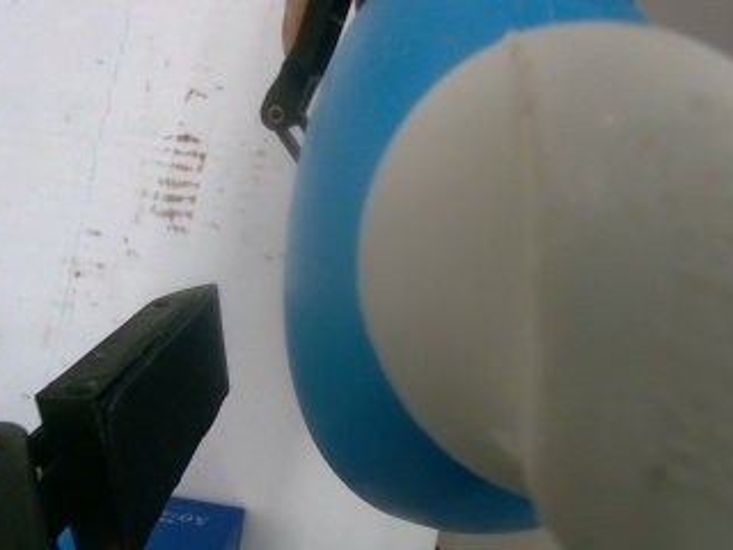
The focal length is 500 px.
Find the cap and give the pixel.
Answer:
[610,285]

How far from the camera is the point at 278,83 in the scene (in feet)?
0.494

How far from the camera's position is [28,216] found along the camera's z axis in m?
0.366

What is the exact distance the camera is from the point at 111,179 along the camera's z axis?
367mm

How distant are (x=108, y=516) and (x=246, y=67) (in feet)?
1.180

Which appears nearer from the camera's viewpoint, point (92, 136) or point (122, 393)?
point (122, 393)

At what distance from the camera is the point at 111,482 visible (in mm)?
65

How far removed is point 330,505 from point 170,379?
0.316 m

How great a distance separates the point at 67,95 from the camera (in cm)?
36.9

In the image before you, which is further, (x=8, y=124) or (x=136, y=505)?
(x=8, y=124)

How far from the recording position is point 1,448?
62 millimetres

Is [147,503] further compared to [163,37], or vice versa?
[163,37]

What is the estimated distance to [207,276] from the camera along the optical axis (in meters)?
0.364

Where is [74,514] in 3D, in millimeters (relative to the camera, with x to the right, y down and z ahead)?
(-38, 31, 66)

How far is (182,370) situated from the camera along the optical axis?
0.084 meters

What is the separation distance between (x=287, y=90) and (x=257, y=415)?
0.876 feet

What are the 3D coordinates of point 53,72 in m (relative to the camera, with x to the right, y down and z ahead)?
(-0.229, -0.149, 0.369)

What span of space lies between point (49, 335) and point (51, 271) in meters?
0.046

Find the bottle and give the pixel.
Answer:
[326, 285]
